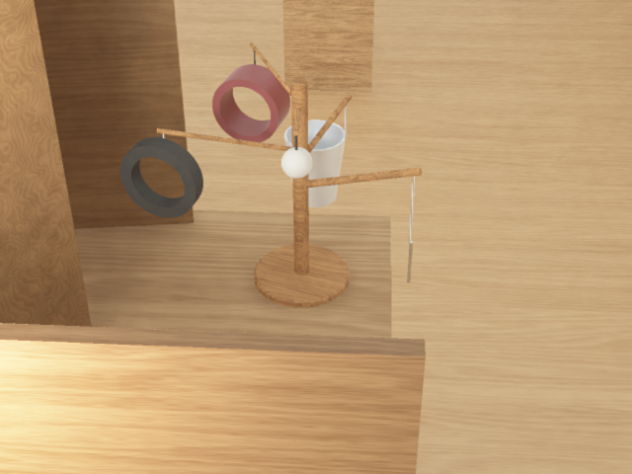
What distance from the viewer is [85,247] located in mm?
1530

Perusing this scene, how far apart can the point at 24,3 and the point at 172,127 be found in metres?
0.448

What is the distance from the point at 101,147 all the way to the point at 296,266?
1.137 feet

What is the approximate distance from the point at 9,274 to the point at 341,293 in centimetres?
47.4

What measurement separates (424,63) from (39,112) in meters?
2.746

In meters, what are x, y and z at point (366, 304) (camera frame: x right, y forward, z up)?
(0.073, 1.416, -0.097)

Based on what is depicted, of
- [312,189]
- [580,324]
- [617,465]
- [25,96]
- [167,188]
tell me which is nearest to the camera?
[25,96]

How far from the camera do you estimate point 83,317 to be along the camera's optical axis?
51.24 inches

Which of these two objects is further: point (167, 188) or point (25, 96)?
point (167, 188)

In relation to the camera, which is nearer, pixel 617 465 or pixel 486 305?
pixel 617 465

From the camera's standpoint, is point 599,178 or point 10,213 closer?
point 10,213

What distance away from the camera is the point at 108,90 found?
143.1cm

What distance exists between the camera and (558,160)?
314.9cm

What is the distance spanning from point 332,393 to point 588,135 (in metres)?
2.669

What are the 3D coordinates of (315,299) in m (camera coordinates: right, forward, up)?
(-0.001, 1.405, -0.089)

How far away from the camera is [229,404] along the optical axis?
2.681ft

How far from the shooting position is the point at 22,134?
3.653ft

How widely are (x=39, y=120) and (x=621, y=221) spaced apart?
2.126 m

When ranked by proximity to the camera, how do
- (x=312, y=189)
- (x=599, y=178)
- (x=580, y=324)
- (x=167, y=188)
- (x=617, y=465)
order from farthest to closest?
(x=599, y=178) > (x=580, y=324) > (x=617, y=465) > (x=167, y=188) > (x=312, y=189)

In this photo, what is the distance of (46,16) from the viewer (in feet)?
4.457

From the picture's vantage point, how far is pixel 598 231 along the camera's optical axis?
283.2 centimetres

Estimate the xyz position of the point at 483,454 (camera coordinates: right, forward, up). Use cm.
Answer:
(36.5, 215.4, -47.5)

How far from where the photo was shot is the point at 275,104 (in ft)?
4.375
